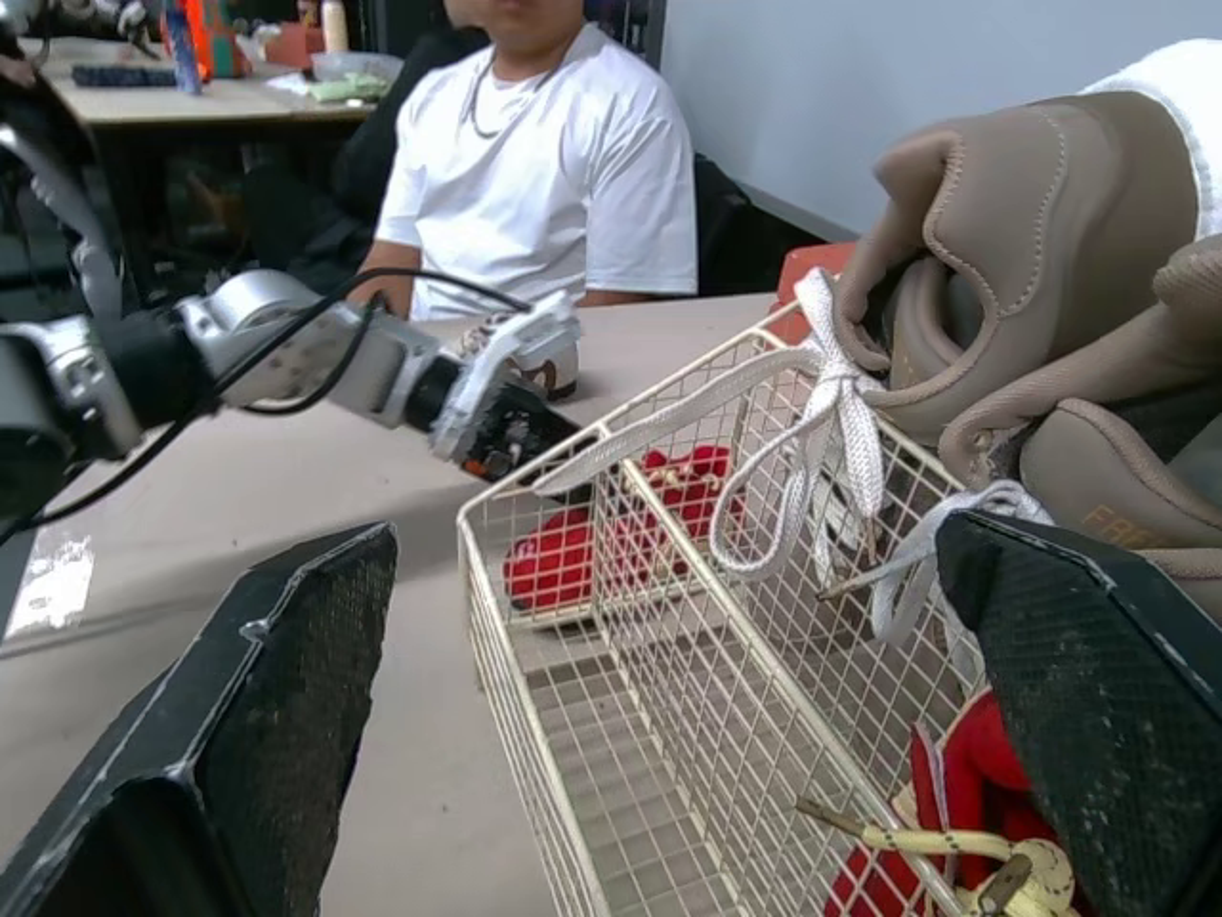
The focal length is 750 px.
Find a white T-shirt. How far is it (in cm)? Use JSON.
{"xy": [541, 186], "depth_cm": 92.0}
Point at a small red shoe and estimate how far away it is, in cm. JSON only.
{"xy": [548, 564], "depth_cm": 38.6}
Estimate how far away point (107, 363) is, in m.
0.336
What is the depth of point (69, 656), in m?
0.365
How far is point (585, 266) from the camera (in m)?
0.971
